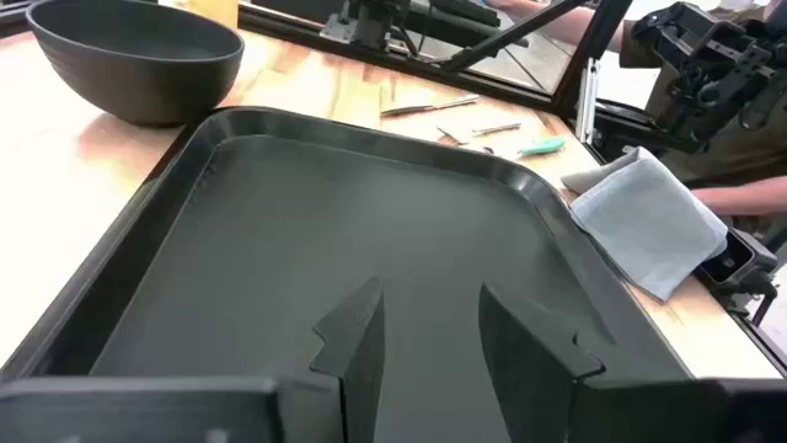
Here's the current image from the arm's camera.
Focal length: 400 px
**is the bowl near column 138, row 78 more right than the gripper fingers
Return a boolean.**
false

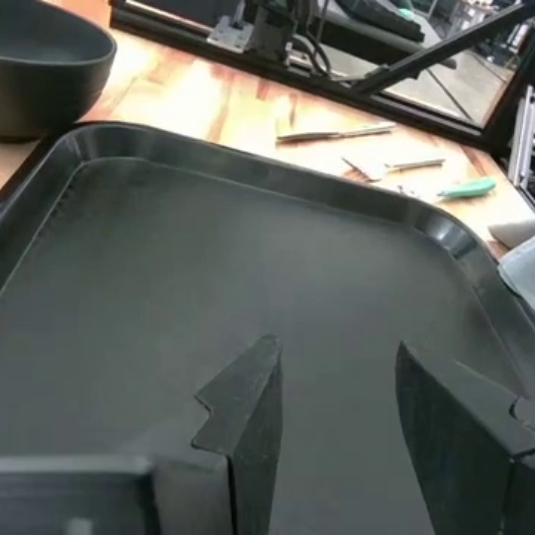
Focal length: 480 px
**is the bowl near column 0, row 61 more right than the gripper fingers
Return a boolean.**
false

